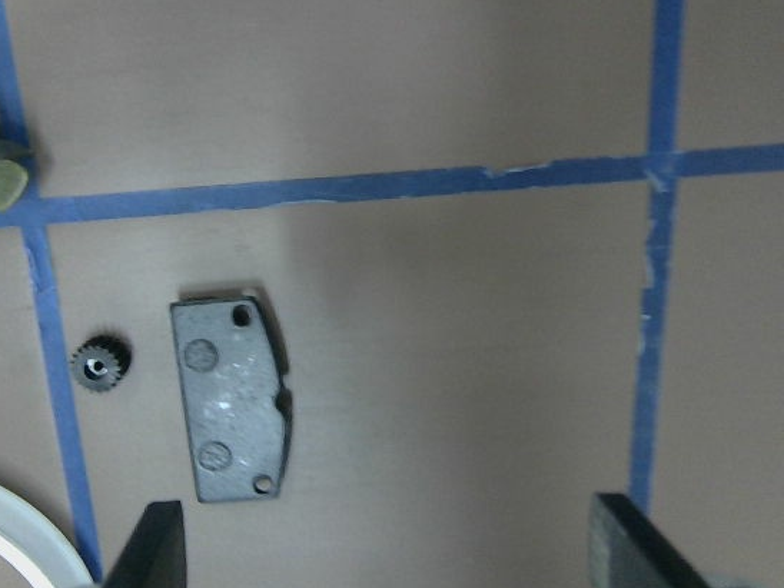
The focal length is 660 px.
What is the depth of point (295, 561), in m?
0.296
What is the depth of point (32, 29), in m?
0.241
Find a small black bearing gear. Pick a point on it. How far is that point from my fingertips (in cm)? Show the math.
Where the fingertips would meet: pixel (381, 512), depth ≈ 16.0 cm
Small black bearing gear: pixel (102, 358), depth ≈ 26.3 cm
Forward = object depth − fingertip depth = 26.3 − 16.0 = 10.3 cm
Right of the fingertips ≈ -10.3 cm
Down from the fingertips ≈ -2.4 cm
Distance = √(forward² + right² + down²) = √(10.3² + (-10.3)² + (-2.4)²) = 14.8 cm
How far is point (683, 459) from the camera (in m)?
0.276
